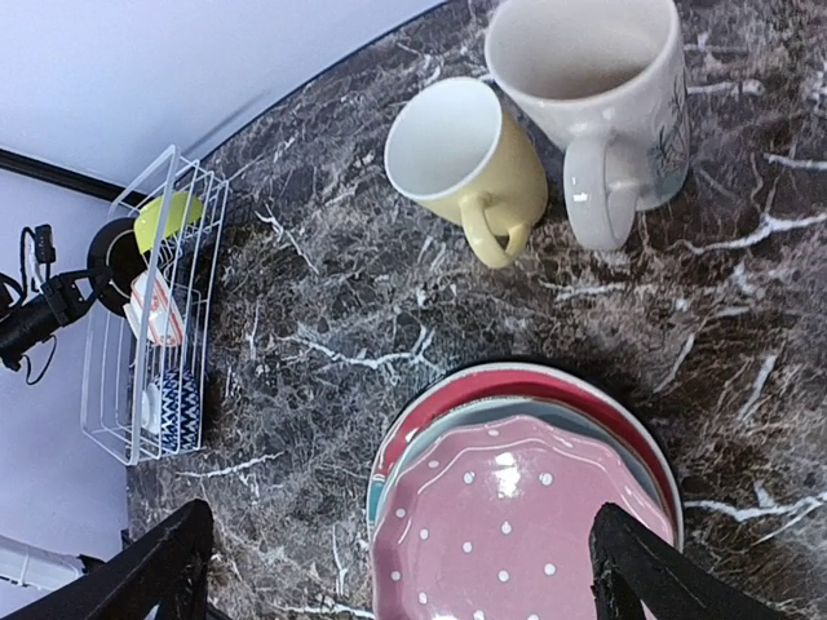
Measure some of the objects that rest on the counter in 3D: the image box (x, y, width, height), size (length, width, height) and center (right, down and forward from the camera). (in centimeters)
1. yellow mug: [385, 78, 163, 189], [10.9, 7.8, 10.3], [5.4, -8.0, 27.1] cm

